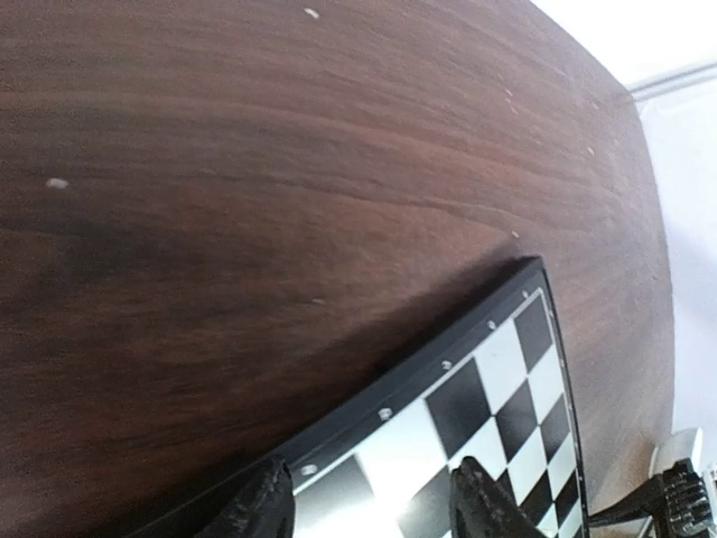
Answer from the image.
Which one is less deep in the scene, pixel (x=307, y=75) or pixel (x=223, y=447)?
=> Pixel (x=223, y=447)
Which one is less deep in the scene, pixel (x=323, y=330) or pixel (x=99, y=448)?
=> Pixel (x=99, y=448)
Which one is less deep in the scene, pixel (x=226, y=132) or pixel (x=171, y=484)?
=> Pixel (x=171, y=484)
